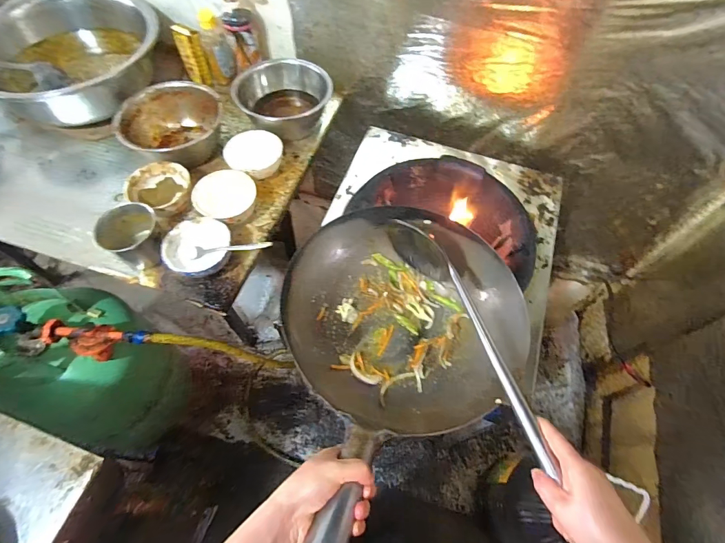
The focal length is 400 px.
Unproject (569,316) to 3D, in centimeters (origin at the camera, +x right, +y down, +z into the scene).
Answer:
(69.2, 15.1, 130.4)

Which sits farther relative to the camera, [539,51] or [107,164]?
[107,164]

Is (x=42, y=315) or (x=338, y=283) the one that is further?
(x=42, y=315)

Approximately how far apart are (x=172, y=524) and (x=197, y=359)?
0.454 m

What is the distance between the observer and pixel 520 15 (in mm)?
680

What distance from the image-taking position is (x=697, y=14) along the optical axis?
59.1 cm

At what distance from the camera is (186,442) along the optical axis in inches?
45.66

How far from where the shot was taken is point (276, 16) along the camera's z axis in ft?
2.755

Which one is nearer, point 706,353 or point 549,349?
point 706,353

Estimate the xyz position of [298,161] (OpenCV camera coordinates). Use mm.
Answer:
(-137, -234, 846)

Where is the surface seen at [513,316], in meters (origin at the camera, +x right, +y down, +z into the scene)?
(0.215, 0.064, 0.558)

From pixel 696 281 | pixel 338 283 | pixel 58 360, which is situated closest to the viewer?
pixel 338 283

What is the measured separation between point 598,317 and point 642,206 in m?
0.461

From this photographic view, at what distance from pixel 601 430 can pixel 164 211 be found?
4.176 feet

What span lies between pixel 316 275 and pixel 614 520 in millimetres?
442

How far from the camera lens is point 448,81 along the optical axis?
841 millimetres

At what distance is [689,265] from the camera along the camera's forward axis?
92.8 cm

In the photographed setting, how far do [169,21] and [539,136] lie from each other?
2.858 ft

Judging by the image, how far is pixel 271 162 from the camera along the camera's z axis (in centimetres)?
77.8

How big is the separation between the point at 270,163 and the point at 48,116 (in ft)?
1.589

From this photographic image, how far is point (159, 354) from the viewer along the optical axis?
3.376 ft

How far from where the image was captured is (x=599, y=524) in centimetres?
32.3

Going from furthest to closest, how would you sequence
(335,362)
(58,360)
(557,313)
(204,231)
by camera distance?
1. (557,313)
2. (58,360)
3. (204,231)
4. (335,362)
